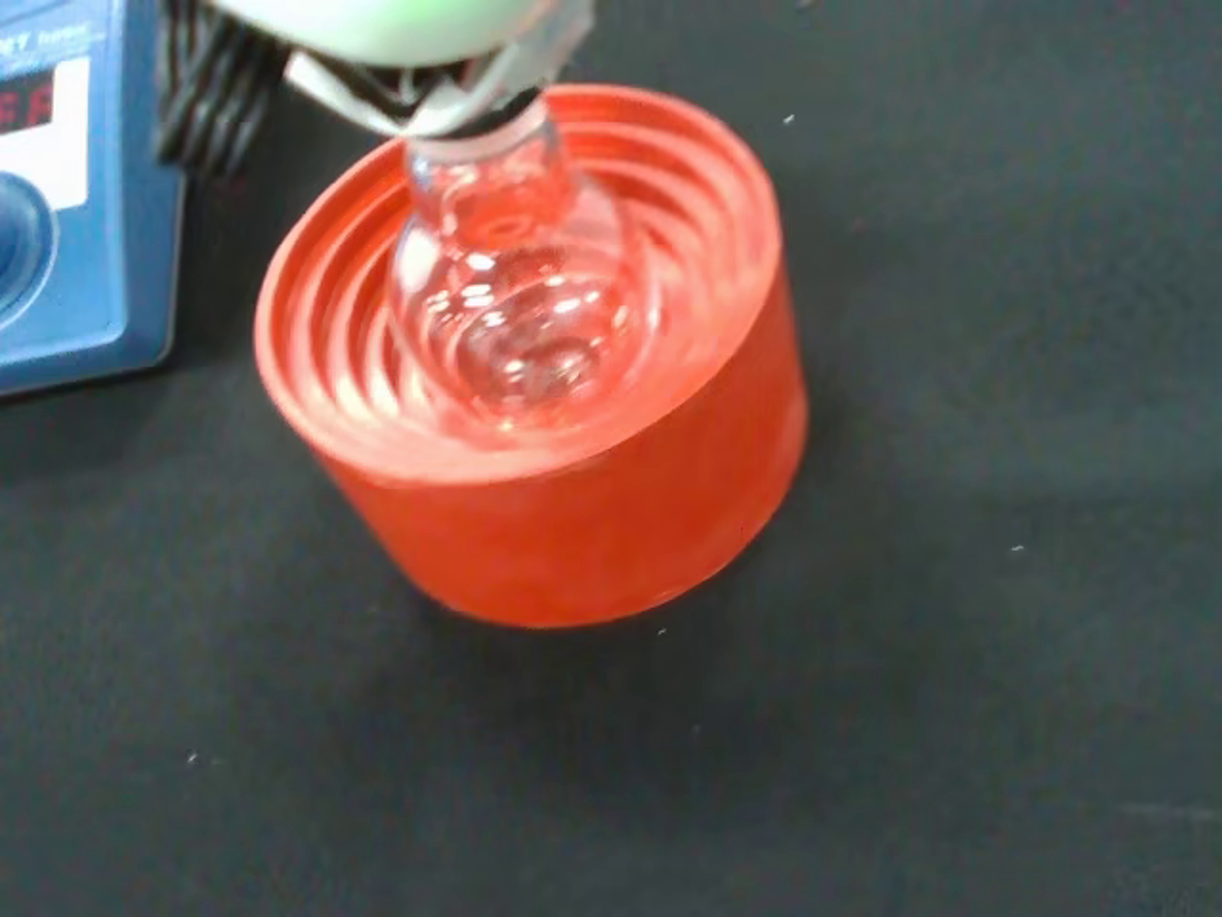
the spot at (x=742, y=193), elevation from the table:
47 mm
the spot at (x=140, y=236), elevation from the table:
26 mm
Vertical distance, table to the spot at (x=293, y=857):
0 mm
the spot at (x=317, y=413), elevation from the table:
45 mm
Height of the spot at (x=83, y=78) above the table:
45 mm
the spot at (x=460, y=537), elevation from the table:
32 mm
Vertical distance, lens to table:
186 mm
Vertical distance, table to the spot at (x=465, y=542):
31 mm
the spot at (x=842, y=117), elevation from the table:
0 mm
